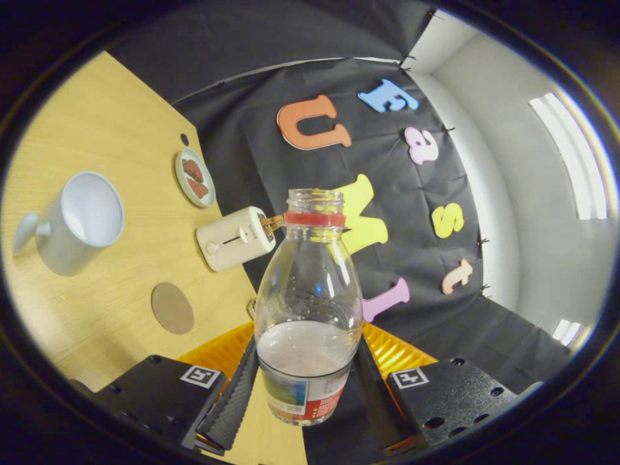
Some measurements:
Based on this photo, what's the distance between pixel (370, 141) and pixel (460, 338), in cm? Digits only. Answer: 133.0
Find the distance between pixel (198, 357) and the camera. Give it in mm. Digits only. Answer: 77
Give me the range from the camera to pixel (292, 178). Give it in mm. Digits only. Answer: 828
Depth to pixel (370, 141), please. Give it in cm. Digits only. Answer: 91.2
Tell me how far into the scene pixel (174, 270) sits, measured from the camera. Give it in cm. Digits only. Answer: 32.1
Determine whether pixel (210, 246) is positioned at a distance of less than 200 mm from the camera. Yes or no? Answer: no
